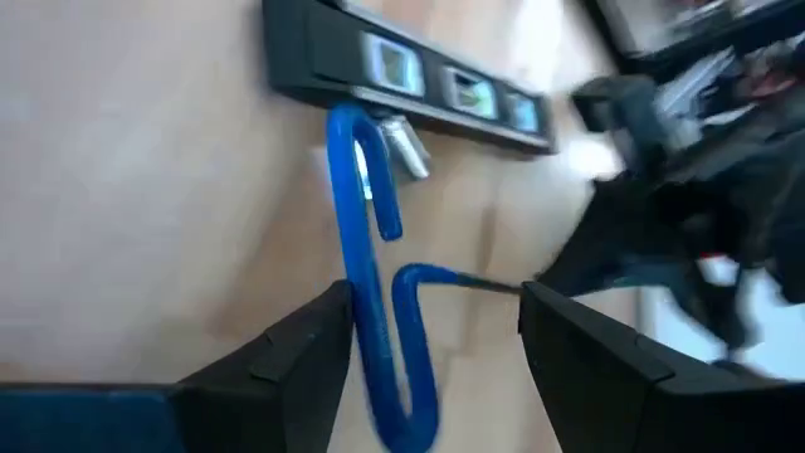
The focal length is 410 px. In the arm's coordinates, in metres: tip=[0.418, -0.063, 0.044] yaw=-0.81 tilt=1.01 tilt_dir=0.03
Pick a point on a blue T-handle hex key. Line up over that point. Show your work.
Blue T-handle hex key: at (393, 425)
Spot straight below the gripper: (327, 318)
Error right in the image: about -0.003 m
Error up in the image: about -0.031 m
Image right, in the arm's axes = (cos(yaw), sin(yaw)) = (cos(-0.81), sin(-0.81)) = (0.689, -0.724)
Image up, in the arm's axes = (-sin(yaw), cos(yaw)) = (0.724, 0.689)
Move = error right * image right + error up * image up = -0.003 * (0.689, -0.724) + (-0.031) * (0.724, 0.689) = (-0.025, -0.019) m
New position = tip + move = (0.418, -0.063) + (-0.025, -0.019) = (0.393, -0.082) m
Distance to move = sqrt((-0.025)^2 + (-0.019)^2) = 0.031 m
Lined up to begin with (within 0.02 m)? 0.031 >= 0.02, so no
